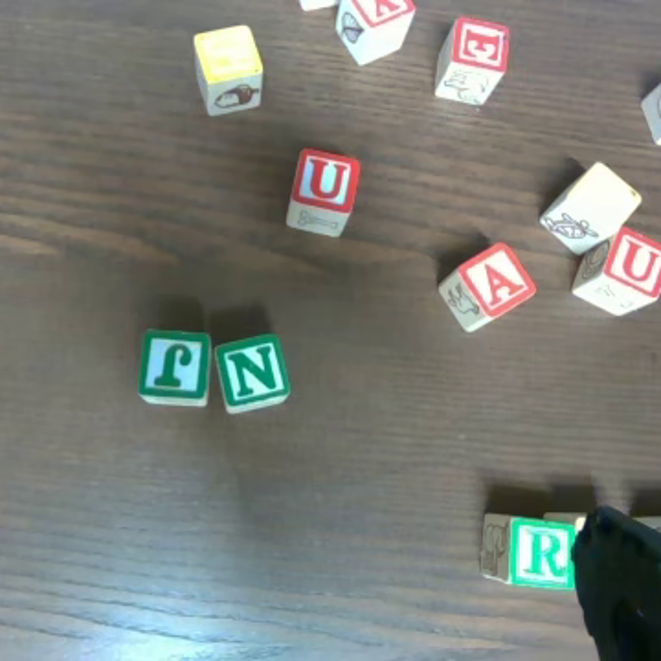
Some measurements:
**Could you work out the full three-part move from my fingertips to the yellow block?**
Left 2.4 centimeters / up 6.8 centimeters / forward 26.7 centimeters.

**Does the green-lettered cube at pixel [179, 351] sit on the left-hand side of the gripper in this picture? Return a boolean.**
True

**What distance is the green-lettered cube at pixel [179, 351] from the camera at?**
Approx. 26.8 centimeters.

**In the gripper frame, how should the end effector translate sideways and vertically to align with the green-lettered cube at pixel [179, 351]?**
Left 4.2 centimeters / down 5.4 centimeters.

